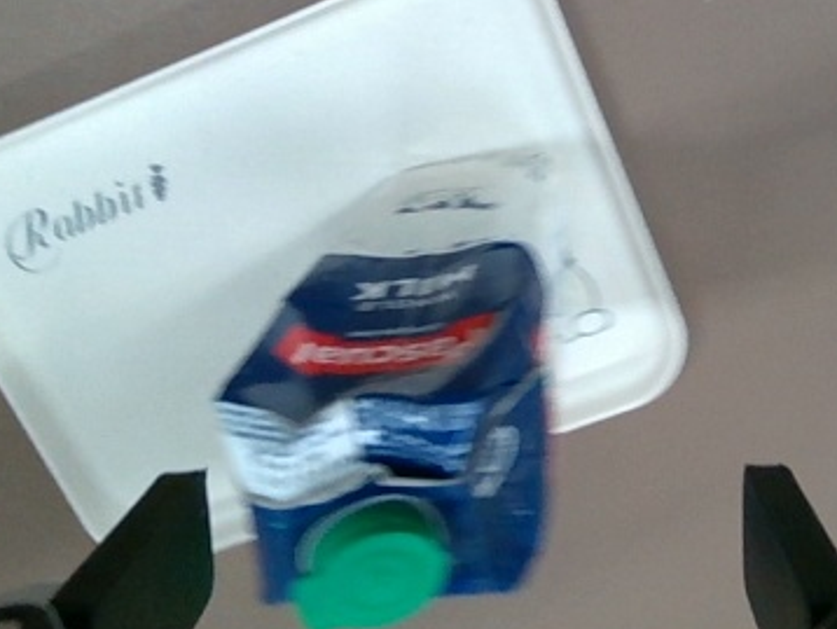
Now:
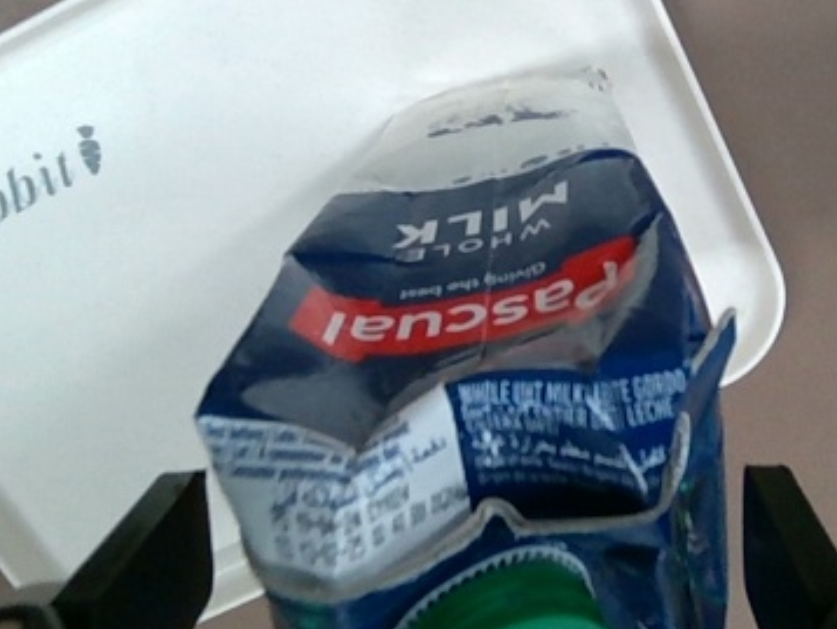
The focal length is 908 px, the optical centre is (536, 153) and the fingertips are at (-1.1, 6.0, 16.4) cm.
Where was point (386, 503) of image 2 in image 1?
[312, 459]
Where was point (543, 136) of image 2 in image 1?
[473, 224]
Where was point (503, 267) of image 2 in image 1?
[417, 322]
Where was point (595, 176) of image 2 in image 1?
[494, 262]
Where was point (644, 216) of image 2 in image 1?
[508, 298]
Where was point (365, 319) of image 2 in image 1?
[324, 348]
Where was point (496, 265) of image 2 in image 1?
[414, 320]
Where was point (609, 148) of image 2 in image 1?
[512, 240]
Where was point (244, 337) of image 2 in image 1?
[248, 358]
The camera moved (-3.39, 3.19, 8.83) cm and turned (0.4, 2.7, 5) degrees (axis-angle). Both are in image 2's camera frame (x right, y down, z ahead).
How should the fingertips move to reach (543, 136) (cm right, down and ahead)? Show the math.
Same point in image 1: (473, 224)
Lens distortion: small
With the camera's turn undone = (473, 224) rotated by (-0.4, -2.7, -5) degrees = (437, 238)
Parallax in x = 437 − 543 = -106 px
Pixels from centre = 437 − 536 = -99 px
Depth = (focal length × move right − pixels from centre × move ahead) ÷ parallax = (908 × (-3.39) − (-99) × 8.83) ÷ (-106) = (-3078.12 − (-874.17)) ÷ (-106) = -2203.95 ÷ (-106) = 20.8 cm
Right of the camera = (x − centre x) × depth ÷ focal length = (543 − 536) × 20.8 ÷ 908 = 0.2 cm
Down from the camera = (y − centre y) × depth ÷ focal length = (136 − 153) × 20.8 ÷ 908 = -0.4 cm
Offset = (right, down, depth) − fingertips = (0.2, -0.4, 20.8) − (-1.1, 6.0, 16.4) = (1.3, -6.4, 4.4) cm
If I closed now, would that point be between the fingertips? no
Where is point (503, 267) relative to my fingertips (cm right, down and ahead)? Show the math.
Same point in image 1: (417, 322)
Lens distortion: small
With the camera's turn undone = (417, 322) rotated by (-0.4, -2.7, -5) degrees = (389, 341)
Parallax in x = 389 − 503 = -114 px
Pixels from centre = 389 − 536 = -147 px
Depth = (focal length × move right − pixels from centre × move ahead) ÷ parallax = (908 × (-3.39) − (-147) × 8.83) ÷ (-114) = (-3078.12 − (-1298.01)) ÷ (-114) = -1780.11 ÷ (-114) = 15.6 cm
Right of the camera = (x − centre x) × depth ÷ focal length = (503 − 536) × 15.6 ÷ 908 = -0.6 cm
Down from the camera = (y − centre y) × depth ÷ focal length = (267 − 153) × 15.6 ÷ 908 = 2.0 cm
Offset = (right, down, depth) − fingertips = (-0.6, 2.0, 15.6) − (-1.1, 6.0, 16.4) = (0.5, -4.0, -0.8) cm
If I closed now, would that point be between the fingertips? no
